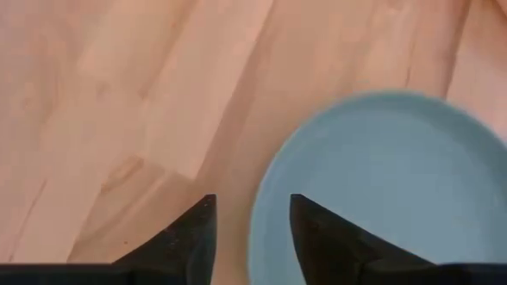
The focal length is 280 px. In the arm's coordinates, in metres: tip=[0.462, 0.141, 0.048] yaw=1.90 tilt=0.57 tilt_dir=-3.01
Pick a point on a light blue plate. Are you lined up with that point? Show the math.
Light blue plate: pixel (379, 198)
Going straight down, the gripper lands at: (238, 206)
Error right in the image ~ 0.081 m
Error up in the image ~ 0.005 m
Image right, in the arm's axes = (cos(yaw), sin(yaw)) = (cos(1.90), sin(1.90)) = (-0.323, 0.946)
Image up, in the arm's axes = (-sin(yaw), cos(yaw)) = (-0.946, -0.323)
Move = error right * image right + error up * image up = 0.081 * (-0.323, 0.946) + 0.005 * (-0.946, -0.323) = (-0.031, 0.075) m
Goal = tip + move = (0.462, 0.141) + (-0.031, 0.075) = (0.431, 0.216) m
Distance to move = sqrt((-0.031)**2 + 0.075**2) = 0.081 m
Lined up (within 0.02 m)? 0.081 >= 0.02, so no
